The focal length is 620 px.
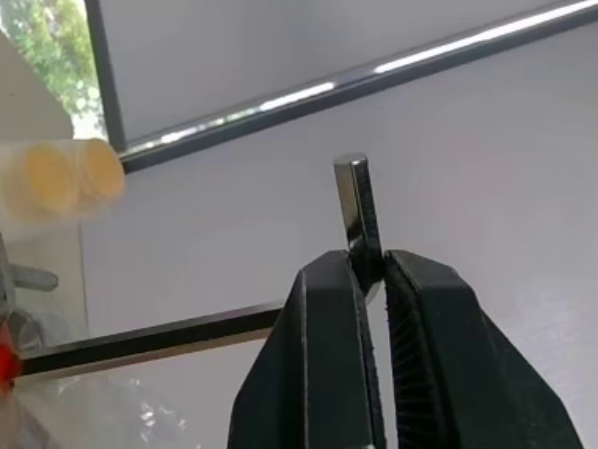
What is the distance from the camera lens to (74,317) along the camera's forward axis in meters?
0.610

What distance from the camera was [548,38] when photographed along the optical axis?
2.958 feet

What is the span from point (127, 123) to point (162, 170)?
99 mm

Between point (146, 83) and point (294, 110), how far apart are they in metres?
0.245

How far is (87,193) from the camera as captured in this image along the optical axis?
1.630 feet

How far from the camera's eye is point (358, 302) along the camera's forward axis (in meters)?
0.083

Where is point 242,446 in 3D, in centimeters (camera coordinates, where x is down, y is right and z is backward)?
(2.3, -0.6, -6.3)

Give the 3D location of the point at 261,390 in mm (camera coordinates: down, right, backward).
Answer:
(19, -4, -69)

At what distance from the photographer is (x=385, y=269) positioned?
98 millimetres

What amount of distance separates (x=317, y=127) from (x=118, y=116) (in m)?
0.317

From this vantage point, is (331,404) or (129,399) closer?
(331,404)

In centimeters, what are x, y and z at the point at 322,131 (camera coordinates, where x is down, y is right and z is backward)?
(-13.7, 3.5, -90.8)

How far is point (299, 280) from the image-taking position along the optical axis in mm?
87

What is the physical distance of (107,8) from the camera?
101.8cm

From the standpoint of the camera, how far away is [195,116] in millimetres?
944

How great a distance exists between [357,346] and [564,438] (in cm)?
2.4

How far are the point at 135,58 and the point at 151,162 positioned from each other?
7.08 inches

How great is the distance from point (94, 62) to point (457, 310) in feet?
3.409

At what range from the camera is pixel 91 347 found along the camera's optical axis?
12.2 centimetres
